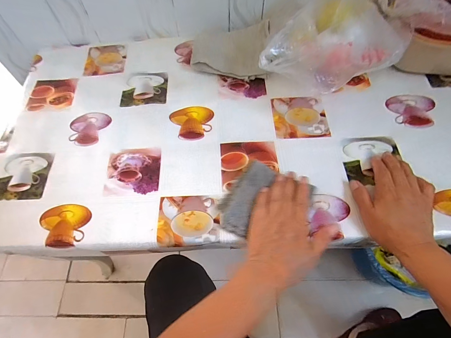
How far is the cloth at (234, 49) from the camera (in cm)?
51.5
